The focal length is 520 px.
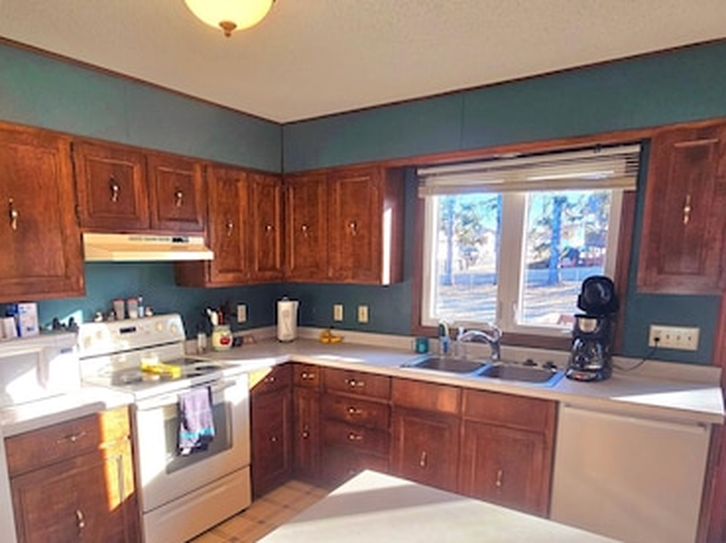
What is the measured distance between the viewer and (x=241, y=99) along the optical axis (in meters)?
3.17

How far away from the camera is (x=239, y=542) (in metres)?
2.56

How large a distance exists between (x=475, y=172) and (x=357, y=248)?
0.83m

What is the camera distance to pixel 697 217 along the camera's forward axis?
2.56m

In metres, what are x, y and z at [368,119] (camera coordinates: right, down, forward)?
(0.01, -0.91, 3.43)

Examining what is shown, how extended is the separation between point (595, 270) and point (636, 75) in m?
0.95

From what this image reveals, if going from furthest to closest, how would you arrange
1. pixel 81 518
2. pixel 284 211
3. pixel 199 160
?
pixel 284 211, pixel 199 160, pixel 81 518

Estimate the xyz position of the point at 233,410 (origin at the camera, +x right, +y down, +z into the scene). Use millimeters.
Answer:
(-740, 794, 2792)

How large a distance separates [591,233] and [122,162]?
251 cm

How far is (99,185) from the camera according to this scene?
8.27ft

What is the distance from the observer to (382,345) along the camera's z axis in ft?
11.8

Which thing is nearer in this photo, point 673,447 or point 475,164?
point 673,447

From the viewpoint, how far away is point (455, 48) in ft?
8.24

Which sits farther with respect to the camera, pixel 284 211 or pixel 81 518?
pixel 284 211

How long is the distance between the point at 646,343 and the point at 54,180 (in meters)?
3.01

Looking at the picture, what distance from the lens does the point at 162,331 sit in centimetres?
297

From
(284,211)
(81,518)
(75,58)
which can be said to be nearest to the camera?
(81,518)

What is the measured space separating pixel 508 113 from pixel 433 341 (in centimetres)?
139

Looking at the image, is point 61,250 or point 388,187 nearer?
point 61,250

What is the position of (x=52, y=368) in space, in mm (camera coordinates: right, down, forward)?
(-1424, 449, 2205)

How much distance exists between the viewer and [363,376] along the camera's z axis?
3046mm

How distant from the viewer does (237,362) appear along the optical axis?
2.94 m

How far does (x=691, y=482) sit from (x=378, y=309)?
2.01 meters
